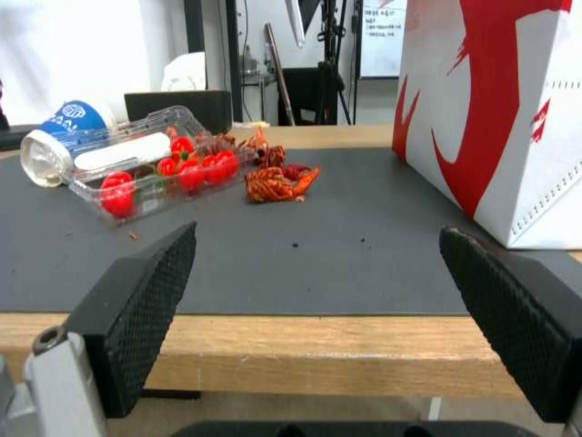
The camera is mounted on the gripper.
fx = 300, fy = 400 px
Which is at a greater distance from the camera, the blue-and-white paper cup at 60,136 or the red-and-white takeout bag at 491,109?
the blue-and-white paper cup

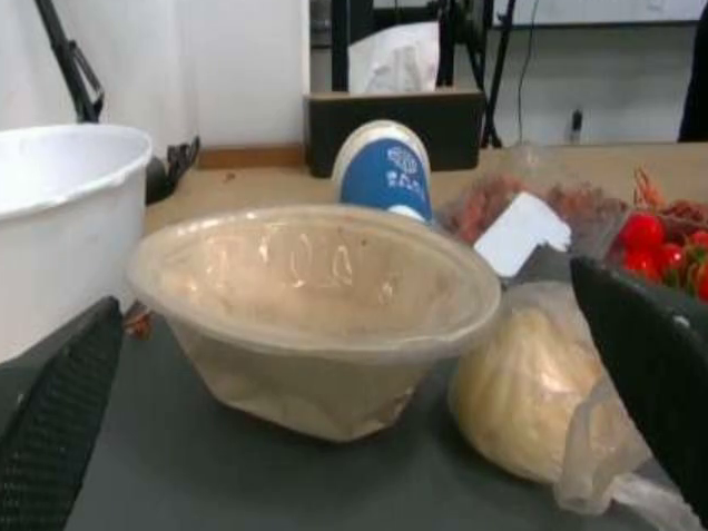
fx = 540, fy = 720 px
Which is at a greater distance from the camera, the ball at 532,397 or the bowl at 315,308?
the bowl

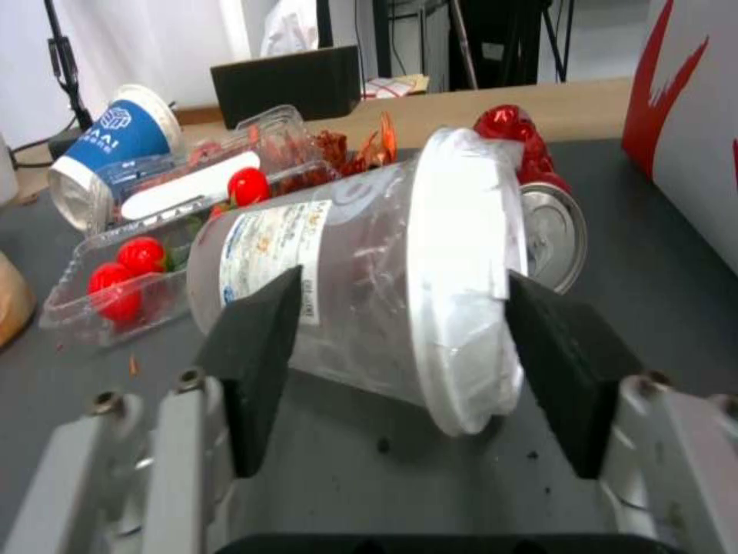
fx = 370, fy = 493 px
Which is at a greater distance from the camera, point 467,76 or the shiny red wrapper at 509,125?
point 467,76

